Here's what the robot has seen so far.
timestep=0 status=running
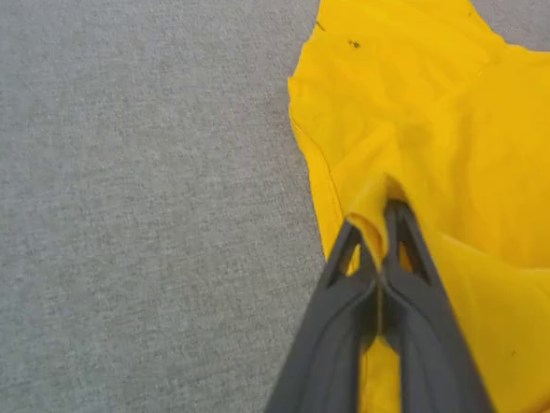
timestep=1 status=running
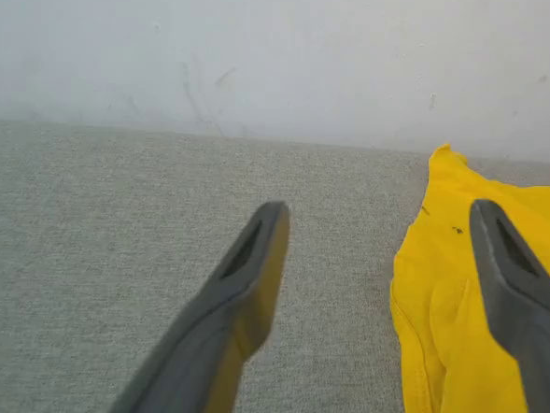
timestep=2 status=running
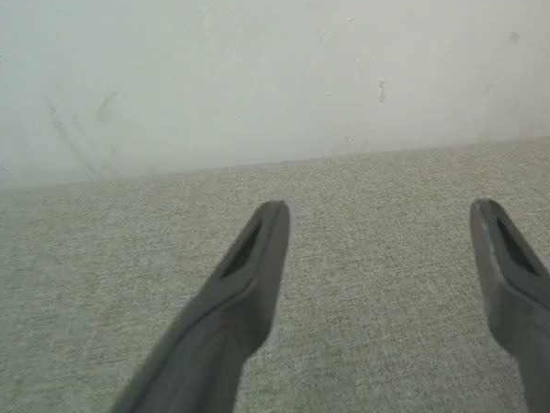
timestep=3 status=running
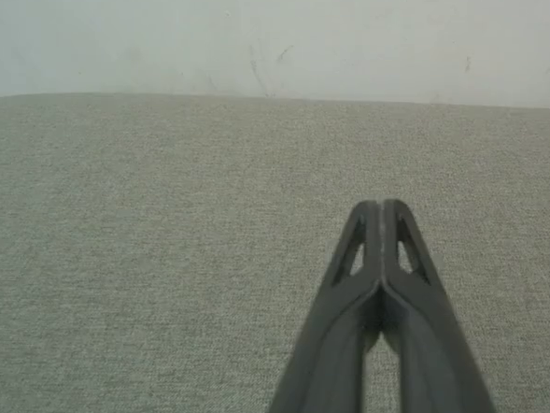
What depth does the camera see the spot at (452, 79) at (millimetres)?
548

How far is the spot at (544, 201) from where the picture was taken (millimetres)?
281

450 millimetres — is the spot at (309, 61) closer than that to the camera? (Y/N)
N

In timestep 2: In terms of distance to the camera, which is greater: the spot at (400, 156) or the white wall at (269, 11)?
white wall at (269, 11)

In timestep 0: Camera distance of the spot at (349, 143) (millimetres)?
245

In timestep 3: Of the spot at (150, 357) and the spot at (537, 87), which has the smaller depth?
spot at (150, 357)

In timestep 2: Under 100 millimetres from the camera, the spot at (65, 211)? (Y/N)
N

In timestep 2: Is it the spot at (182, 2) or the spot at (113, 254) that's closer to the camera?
spot at (113, 254)

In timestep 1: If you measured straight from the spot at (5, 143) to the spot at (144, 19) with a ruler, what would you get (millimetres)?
172

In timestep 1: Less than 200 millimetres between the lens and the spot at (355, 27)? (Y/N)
N

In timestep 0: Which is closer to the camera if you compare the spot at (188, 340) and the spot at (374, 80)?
spot at (188, 340)

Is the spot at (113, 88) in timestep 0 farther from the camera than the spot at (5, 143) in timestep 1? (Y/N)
N

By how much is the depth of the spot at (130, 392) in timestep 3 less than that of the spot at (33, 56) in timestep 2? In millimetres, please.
160

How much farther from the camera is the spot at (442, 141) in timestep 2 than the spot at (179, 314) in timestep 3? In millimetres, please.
189

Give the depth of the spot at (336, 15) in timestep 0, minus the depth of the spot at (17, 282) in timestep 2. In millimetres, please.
84

